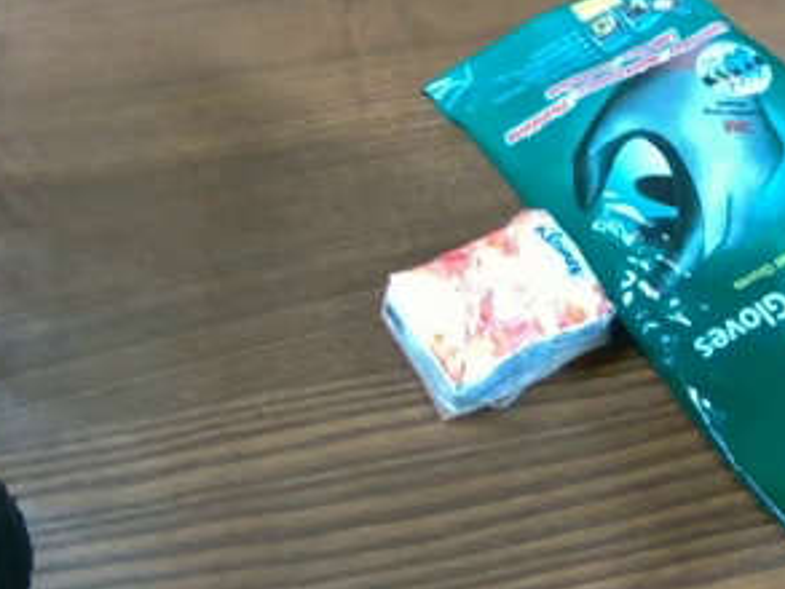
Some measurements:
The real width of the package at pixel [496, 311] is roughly 7.2cm.
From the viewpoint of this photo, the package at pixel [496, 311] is 30.6cm away.
